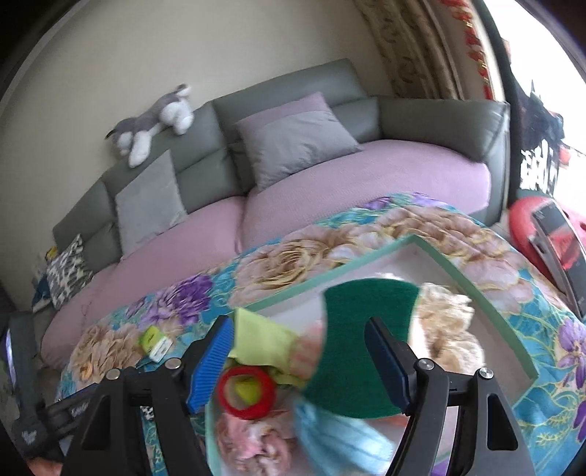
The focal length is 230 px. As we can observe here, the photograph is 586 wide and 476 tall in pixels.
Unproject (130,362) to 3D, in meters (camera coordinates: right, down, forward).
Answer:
(-0.302, 0.188, 0.295)

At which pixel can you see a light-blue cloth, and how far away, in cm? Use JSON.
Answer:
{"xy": [341, 439], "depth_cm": 11.3}

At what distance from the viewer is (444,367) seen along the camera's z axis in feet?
0.42

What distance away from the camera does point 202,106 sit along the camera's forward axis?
2.972ft

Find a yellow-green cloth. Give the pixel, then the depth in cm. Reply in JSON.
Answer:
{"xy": [256, 337], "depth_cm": 20.3}

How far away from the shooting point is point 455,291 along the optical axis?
7.44 inches

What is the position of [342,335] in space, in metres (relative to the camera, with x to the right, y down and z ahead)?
(0.030, 0.052, 0.144)

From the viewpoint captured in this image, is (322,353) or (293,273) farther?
(293,273)

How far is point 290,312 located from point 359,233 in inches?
6.89

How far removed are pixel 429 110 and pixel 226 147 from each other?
909 mm

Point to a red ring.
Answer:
(246, 392)

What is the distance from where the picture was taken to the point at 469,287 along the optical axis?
0.18m

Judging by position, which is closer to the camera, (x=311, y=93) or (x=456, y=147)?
(x=456, y=147)

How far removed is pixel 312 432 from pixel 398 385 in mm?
102

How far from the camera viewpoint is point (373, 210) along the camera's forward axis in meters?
0.40

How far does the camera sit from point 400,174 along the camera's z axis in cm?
49.9

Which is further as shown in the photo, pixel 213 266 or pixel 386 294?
pixel 213 266

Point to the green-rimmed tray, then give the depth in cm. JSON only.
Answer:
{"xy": [370, 256], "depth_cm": 26.5}

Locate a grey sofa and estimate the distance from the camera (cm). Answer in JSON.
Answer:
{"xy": [278, 106], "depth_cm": 79.0}

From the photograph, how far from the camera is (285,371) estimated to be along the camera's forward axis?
0.19 meters

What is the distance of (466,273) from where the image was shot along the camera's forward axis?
0.20 metres

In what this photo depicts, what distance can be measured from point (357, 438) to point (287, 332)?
13.2 cm
